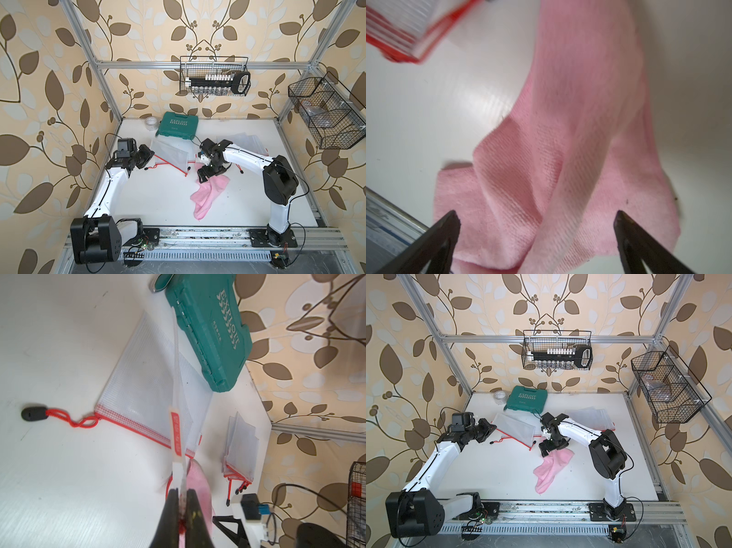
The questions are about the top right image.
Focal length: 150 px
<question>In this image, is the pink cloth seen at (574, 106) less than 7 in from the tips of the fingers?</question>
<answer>Yes.</answer>
